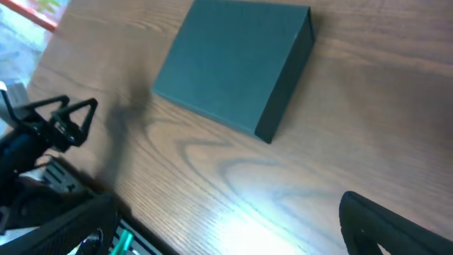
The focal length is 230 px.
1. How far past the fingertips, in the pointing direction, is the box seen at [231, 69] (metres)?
0.255 metres
